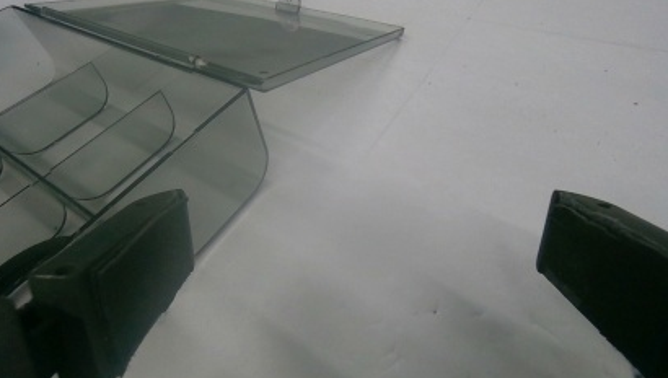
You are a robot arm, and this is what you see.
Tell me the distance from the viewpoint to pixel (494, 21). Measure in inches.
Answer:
around 8.4in
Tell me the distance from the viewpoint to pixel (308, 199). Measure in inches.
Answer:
around 5.7in
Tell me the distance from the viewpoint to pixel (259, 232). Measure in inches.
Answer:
around 5.4in
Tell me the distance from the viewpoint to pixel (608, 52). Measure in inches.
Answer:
around 7.3in
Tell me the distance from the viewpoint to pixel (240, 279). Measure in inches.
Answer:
around 4.9in
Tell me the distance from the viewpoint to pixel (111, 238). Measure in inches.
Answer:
around 2.5in
